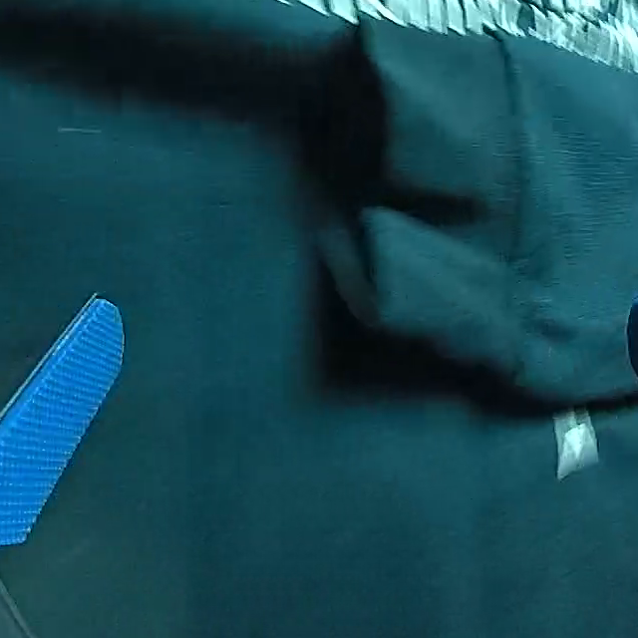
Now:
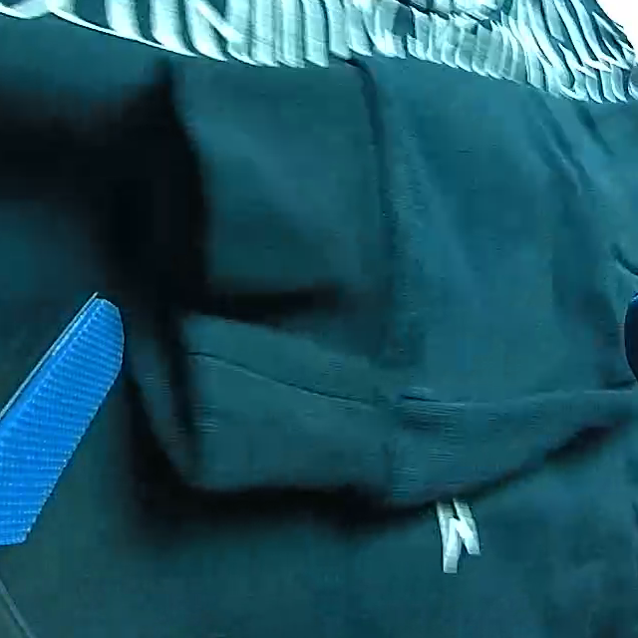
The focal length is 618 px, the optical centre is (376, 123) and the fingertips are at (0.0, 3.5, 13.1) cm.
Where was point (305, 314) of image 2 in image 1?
[454, 221]
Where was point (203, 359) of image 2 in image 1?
[381, 237]
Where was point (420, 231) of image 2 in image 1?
[545, 171]
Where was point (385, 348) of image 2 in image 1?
[516, 259]
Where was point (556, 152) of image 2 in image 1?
out of view
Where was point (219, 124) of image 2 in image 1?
[397, 62]
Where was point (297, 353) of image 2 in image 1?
[449, 247]
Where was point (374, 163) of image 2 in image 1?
[508, 112]
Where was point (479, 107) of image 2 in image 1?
[593, 83]
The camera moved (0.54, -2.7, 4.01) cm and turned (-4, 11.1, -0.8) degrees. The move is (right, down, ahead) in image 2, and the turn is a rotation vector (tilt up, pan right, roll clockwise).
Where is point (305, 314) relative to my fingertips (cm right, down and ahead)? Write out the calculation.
Match in image 1: (454, 221)
Lens distortion: small
With the camera's turn undone = (454, 221) rotated by (4, -11.1, 0.8) degrees = (333, 177)
Shift in y = 177 - 314 = -137 px
Pixels from centre = 177 - 123 = 54 px
Depth = (focal length * move down - pixels from centre * move ahead) / shift = (618 * (-2.7) - 54 * 4.01) / (-137) = (-1668.6 - 216.54) / (-137) = -1885.14 / (-137) = 13.8 cm
Right of the camera = (x - centre x) * depth / focal length = (305 - 376) * 13.8 / 618 = -1.6 cm
Down from the camera = (y - centre y) * depth / focal length = (314 - 123) * 13.8 / 618 = 4.3 cm
Offset = (right, down, depth) - fingertips = (-1.6, 4.3, 13.8) - (0.0, 3.5, 13.1) = (-1.6, 0.8, 0.7) cm
Would the fingertips close on that exact spot? maybe
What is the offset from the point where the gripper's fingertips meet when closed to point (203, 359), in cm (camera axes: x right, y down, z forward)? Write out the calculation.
Match in image 1: (381, 237)
Lens distortion: too large to triangulate
Estimated depth ≈ 11.6 cm
Right of the camera ≈ -3.5 cm
Down from the camera ≈ 4.8 cm
Offset = (right, down, depth) - fingertips = (-3.5, 4.8, 11.6) - (0.0, 3.5, 13.1) = (-3.5, 1.3, -1.5) cm
Would the fingertips close on that exact spot? maybe
